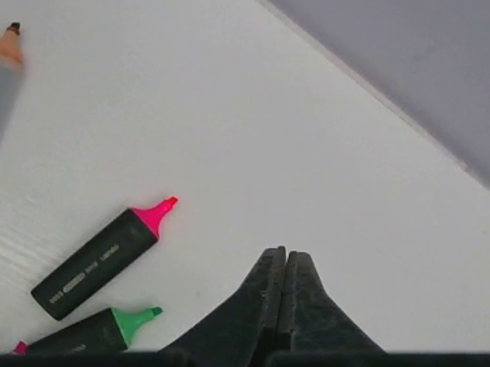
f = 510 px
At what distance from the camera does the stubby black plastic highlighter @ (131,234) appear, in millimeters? Estimated at 306 mm.
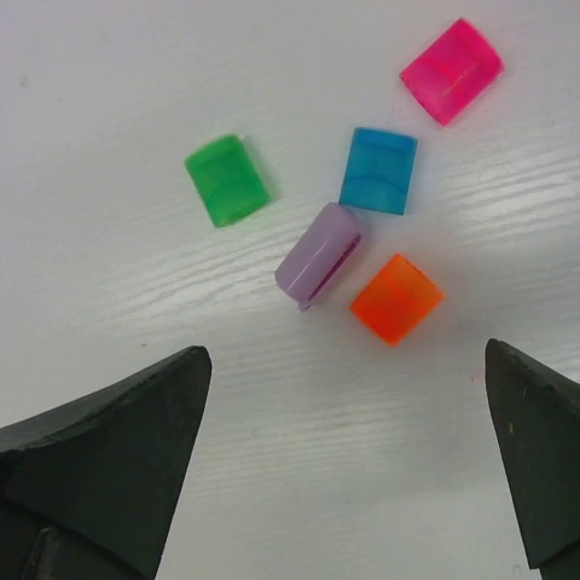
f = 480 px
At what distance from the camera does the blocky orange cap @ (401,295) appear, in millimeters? Estimated at 191 mm.
